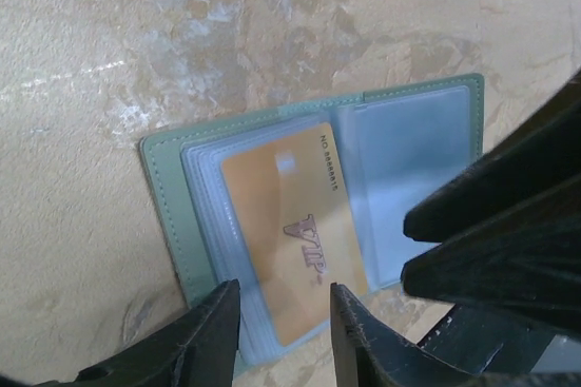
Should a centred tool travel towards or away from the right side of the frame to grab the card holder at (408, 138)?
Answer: towards
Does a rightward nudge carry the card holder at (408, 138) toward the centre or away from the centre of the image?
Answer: away from the centre
